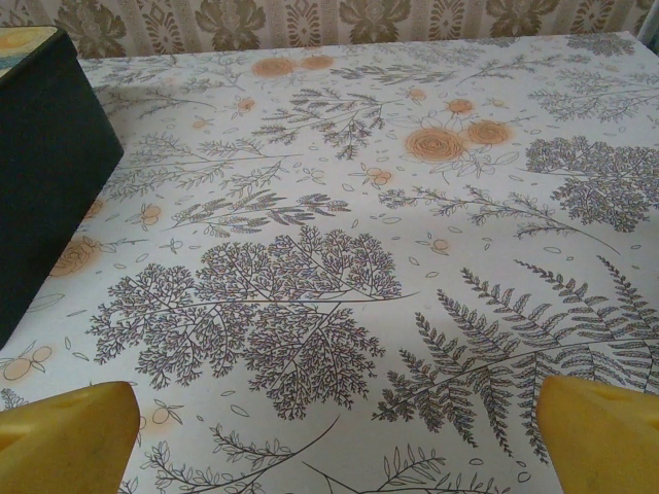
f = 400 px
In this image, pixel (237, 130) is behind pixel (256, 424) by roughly 14.2 centimetres.
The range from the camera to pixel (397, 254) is 21.9 centimetres.
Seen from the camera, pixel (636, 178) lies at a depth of 25.0 centimetres.
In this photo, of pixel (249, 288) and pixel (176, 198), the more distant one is pixel (176, 198).
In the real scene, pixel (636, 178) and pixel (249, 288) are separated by 24.6 centimetres, point to point.
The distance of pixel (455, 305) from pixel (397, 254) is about 4.1 centimetres.
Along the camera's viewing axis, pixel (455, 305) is 19.6 centimetres out.
